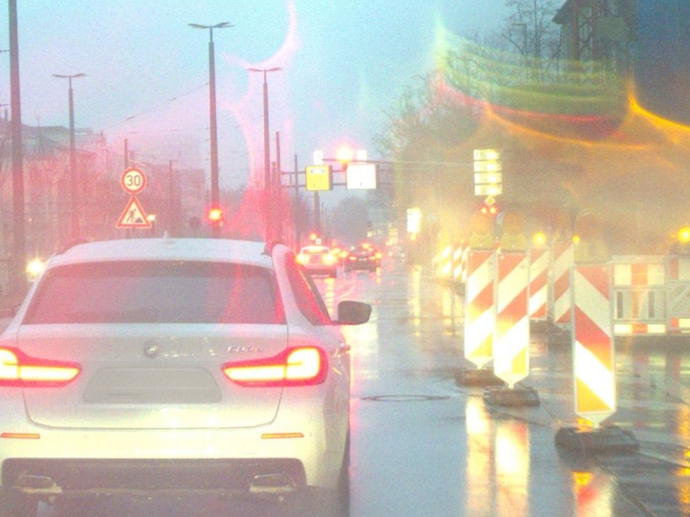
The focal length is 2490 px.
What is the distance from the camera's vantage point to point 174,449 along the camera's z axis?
438 inches

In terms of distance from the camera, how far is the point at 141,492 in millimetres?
11140

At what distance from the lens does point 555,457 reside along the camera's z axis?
17028 millimetres

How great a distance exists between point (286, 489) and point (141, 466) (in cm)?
65

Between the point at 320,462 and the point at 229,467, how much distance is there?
407 mm

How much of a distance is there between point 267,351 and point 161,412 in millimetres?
549

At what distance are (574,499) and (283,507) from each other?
19.5ft

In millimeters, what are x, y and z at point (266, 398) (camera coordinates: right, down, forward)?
(-354, 624, 11185)

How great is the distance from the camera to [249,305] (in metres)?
11.2

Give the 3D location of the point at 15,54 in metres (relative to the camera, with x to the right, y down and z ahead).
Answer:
(-2.11, -1.30, 16.02)

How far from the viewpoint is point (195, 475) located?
11.1 meters

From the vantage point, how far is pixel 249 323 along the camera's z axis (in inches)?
439

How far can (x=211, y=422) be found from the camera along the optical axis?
1112cm

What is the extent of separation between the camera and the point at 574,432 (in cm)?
1710

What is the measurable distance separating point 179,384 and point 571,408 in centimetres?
633

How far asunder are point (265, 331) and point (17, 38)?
5.38 meters

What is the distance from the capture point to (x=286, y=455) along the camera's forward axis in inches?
437

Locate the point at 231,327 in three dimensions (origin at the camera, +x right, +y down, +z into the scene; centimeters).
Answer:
(-51, 31, 1119)
